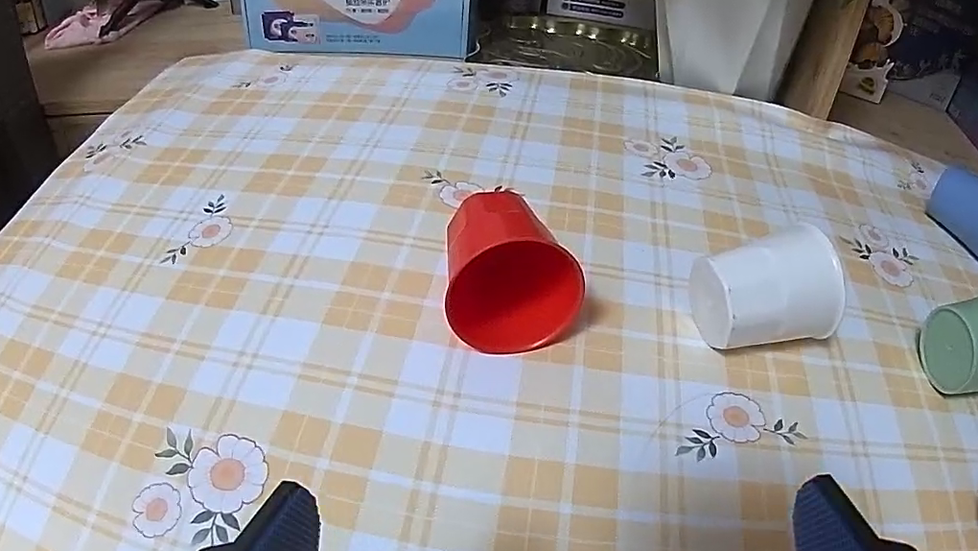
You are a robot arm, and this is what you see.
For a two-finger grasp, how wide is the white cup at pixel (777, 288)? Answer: Around 0.053 m, I'd say.
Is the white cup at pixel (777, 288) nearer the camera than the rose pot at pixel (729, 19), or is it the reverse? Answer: That would be the white cup.
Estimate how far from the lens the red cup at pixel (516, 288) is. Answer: Roughly 0.307 m.
